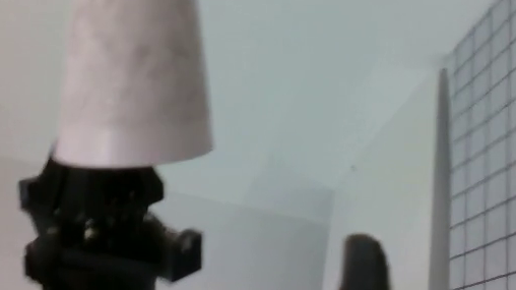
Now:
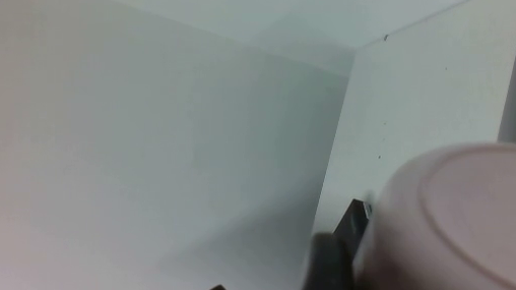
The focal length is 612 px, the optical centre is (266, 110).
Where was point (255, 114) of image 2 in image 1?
[252, 270]
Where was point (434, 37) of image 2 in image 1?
[384, 149]
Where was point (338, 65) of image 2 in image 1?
[325, 214]
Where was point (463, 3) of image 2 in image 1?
[399, 115]
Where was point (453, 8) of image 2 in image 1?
[394, 122]
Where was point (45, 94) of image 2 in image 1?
hidden
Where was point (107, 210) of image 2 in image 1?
out of view
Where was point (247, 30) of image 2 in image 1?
[236, 187]
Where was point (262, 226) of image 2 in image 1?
out of view
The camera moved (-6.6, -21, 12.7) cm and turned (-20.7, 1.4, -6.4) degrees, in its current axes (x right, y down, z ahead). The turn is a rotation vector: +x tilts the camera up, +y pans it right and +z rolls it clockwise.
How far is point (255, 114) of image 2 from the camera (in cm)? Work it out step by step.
Match in image 1: (252, 270)
Lens distortion: small
Corrected for the turn = (252, 270) rotated by (20.7, -1.4, 6.4) degrees = (232, 42)
Shift in y = 42 - 114 = -72 px
Pixels from centre = 42 - 110 = -68 px
Depth = (focal length * move down - pixels from centre * move ahead) / shift = (612 * (-21) - (-68) * 12.7) / (-72) = (-12852 - (-863.6)) / (-72) = -11988.4 / (-72) = 166.5 cm
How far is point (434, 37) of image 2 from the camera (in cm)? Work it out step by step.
Match in image 1: (384, 149)
Lens distortion: small
Corrected for the turn = (384, 149) rotated by (20.7, -1.4, 6.4) degrees = (380, -64)
Shift in y = -64 - 37 = -101 px
Pixels from centre = -64 - 110 = -174 px
Depth = (focal length * move down - pixels from centre * move ahead) / shift = (612 * (-21) - (-174) * 12.7) / (-101) = (-12852 - (-2209.8)) / (-101) = -10642.2 / (-101) = 105.4 cm
